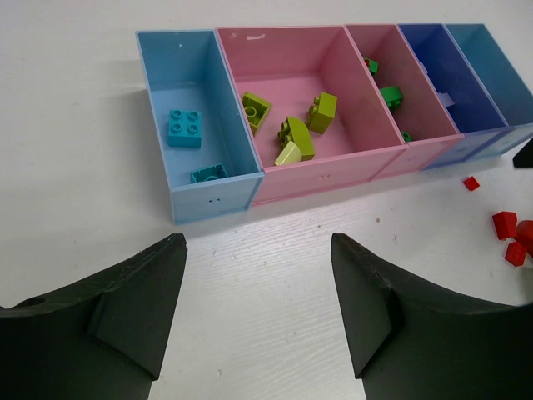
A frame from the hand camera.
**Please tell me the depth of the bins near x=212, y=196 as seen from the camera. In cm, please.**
Depth: 26.3cm.

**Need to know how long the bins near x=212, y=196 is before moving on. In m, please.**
It's 0.177m long.

